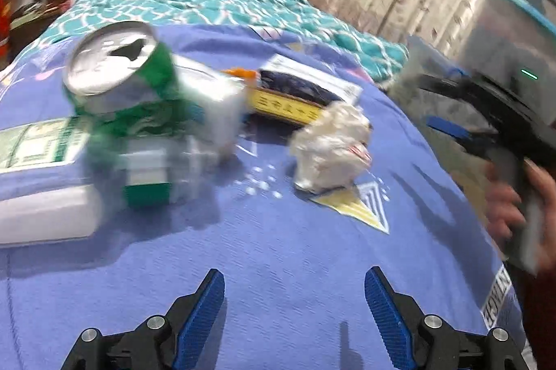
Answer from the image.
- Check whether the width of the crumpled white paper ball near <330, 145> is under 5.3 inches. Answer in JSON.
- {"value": true}
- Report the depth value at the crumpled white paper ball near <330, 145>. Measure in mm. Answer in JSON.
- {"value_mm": 175}
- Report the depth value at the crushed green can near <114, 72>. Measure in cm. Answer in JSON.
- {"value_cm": 7.8}
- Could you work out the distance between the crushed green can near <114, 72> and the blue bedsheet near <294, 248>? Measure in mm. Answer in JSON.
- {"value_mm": 150}
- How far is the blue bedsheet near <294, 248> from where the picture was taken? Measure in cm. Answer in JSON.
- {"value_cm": 16.8}
